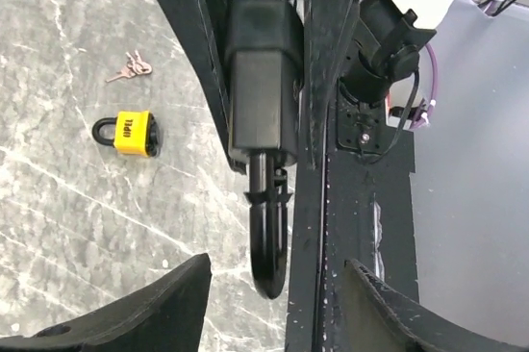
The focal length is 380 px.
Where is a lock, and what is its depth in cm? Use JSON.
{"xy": [137, 132], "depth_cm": 40.6}
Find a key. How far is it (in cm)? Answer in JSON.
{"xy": [126, 72], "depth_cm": 46.0}
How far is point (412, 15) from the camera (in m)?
0.378
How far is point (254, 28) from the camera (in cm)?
11.9
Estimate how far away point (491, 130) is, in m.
0.567
